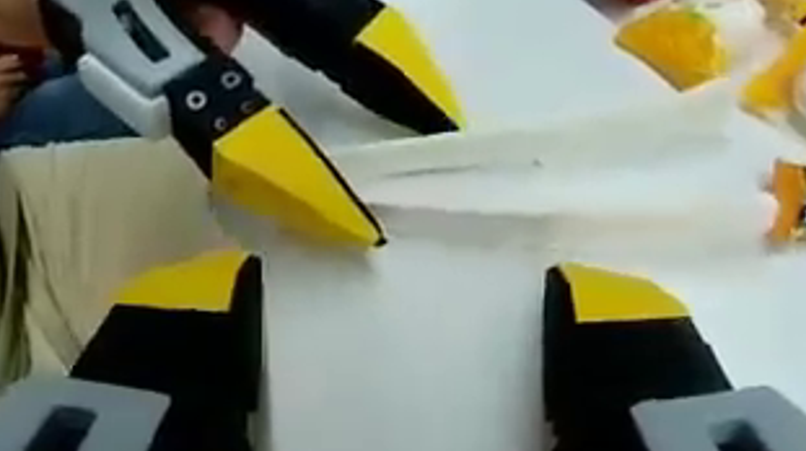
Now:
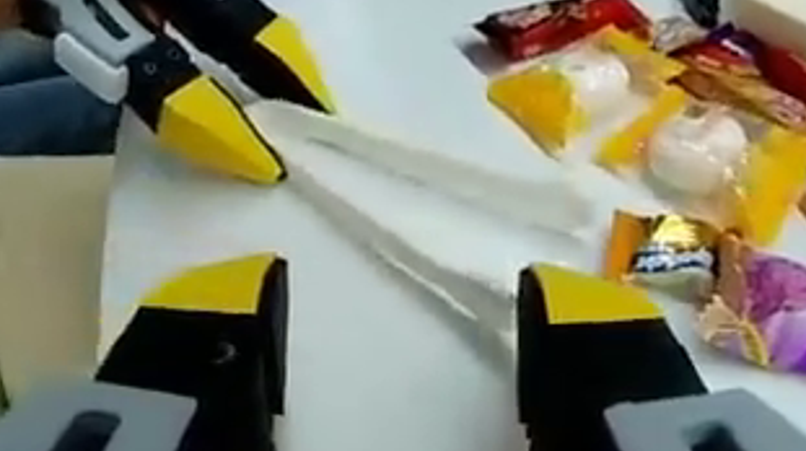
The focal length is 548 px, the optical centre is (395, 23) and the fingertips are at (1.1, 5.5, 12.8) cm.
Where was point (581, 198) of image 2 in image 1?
[737, 148]
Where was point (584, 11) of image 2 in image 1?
out of view
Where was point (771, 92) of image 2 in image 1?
out of view
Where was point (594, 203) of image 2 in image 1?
[752, 153]
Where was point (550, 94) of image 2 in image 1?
[687, 36]
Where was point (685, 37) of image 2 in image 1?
out of view
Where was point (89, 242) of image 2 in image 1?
[188, 225]
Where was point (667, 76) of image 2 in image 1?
[801, 14]
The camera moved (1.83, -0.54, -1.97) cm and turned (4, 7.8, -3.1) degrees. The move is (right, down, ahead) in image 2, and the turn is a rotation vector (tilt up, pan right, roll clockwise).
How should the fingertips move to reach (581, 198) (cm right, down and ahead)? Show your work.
In image 1: (737, 148)
Lens distortion: too large to triangulate
Depth by eye ≈ 17.0 cm
Right of the camera ≈ 6.3 cm
Down from the camera ≈ 5.9 cm
Offset = (right, down, depth) - fingertips = (6.3, 5.9, 17.0) - (1.1, 5.5, 12.8) = (5.2, 0.4, 4.2) cm
Would closing now pinch that exact spot? no
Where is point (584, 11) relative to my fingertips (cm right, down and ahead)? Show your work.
In image 1: out of view, so can't triangulate
Depth by eye ≈ 26.2 cm
Right of the camera ≈ 9.4 cm
Down from the camera ≈ -0.6 cm
Offset = (right, down, depth) - fingertips = (9.4, -0.6, 26.2) - (1.1, 5.5, 12.8) = (8.3, -6.1, 13.4) cm
Would closing now pinch that exact spot? no
